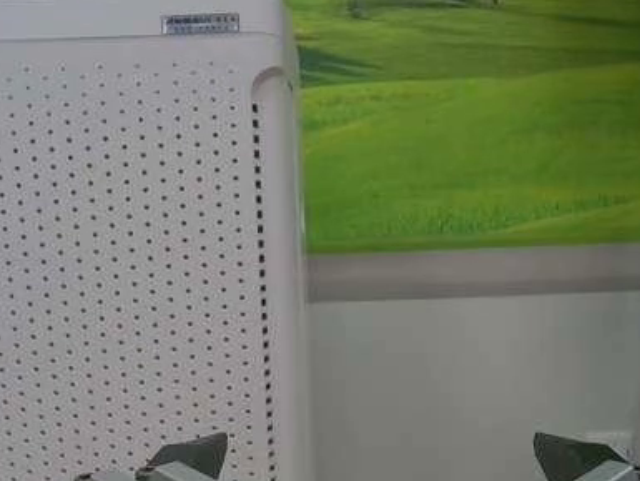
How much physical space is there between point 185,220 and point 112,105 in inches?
4.89

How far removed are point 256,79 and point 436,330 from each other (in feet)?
2.176

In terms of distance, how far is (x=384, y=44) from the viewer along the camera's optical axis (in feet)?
3.685

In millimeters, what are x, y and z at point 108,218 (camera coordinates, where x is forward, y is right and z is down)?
(631, -199, -19)

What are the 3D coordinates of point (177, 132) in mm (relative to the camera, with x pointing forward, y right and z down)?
(625, -132, -99)

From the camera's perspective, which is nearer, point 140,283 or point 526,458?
point 140,283

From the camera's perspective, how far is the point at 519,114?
3.665 feet

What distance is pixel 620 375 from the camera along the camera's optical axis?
1136 mm

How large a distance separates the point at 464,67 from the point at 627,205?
0.368 m

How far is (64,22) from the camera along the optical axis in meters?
0.625

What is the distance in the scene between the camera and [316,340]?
3.777ft

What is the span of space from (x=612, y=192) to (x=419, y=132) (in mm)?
349

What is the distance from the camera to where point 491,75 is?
1.116 meters

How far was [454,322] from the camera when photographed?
114.7cm

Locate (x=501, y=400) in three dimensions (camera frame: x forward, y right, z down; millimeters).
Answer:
(1151, 328, 289)

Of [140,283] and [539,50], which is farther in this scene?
[539,50]

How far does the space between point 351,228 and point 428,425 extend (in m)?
0.382

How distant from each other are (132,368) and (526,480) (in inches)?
32.60

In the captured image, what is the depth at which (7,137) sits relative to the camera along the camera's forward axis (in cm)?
63.1

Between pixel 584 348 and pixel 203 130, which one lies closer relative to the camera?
pixel 203 130

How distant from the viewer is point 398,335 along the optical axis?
115.4 centimetres
